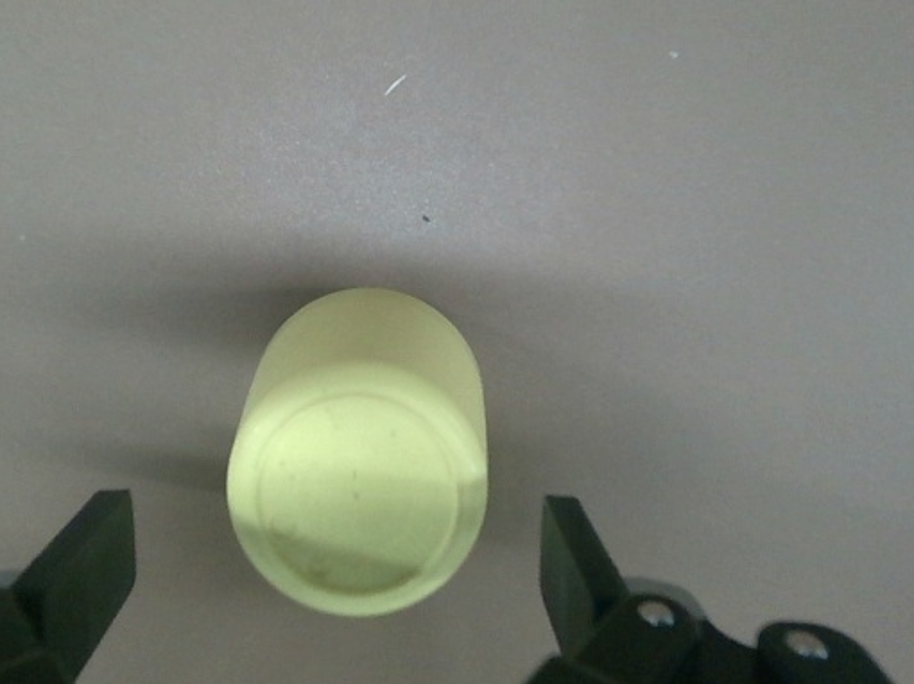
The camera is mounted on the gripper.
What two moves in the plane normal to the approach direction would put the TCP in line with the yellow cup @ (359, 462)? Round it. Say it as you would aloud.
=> Zero centimetres to the right, two centimetres up
